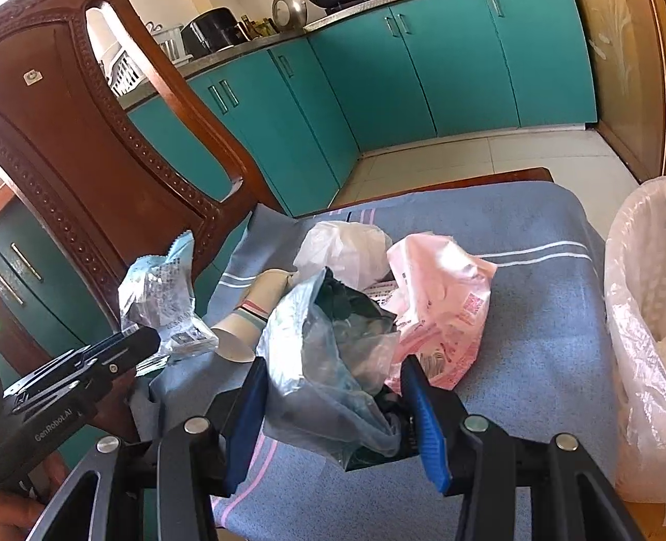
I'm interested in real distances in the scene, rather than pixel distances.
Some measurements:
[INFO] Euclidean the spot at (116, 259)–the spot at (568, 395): 40.5 centimetres.
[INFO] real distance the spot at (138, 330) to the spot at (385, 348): 14.9 centimetres.
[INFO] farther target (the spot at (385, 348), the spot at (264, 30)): The spot at (264, 30).
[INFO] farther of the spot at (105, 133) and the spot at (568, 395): The spot at (105, 133).
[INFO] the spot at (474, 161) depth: 120.4 centimetres.
